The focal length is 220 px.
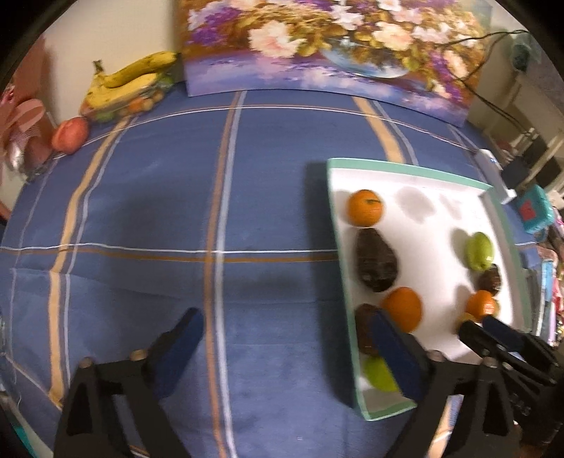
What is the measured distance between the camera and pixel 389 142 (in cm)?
24.4

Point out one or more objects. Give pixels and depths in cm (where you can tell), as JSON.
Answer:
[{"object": "blue plaid tabletop", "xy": [158, 211], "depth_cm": 19.3}, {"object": "dark fruit", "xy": [365, 328]}]

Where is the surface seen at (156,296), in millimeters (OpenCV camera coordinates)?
(-112, 42, 162)

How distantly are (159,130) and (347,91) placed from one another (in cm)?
31.5

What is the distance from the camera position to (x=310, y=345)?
0.16m

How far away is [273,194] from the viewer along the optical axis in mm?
206

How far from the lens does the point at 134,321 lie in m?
0.15

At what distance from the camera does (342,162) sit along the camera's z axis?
0.637ft

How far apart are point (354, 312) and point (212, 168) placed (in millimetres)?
197

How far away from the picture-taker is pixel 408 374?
66mm

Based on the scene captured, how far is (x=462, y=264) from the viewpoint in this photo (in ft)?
0.61

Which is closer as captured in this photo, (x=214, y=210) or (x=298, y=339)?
(x=298, y=339)

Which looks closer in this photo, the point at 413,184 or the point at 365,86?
the point at 413,184

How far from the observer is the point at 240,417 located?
12.8cm

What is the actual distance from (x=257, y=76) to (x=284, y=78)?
4.5cm

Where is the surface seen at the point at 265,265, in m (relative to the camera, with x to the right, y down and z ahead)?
(-0.016, 0.015, 0.180)

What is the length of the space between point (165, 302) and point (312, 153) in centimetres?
21.4

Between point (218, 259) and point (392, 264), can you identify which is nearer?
point (392, 264)
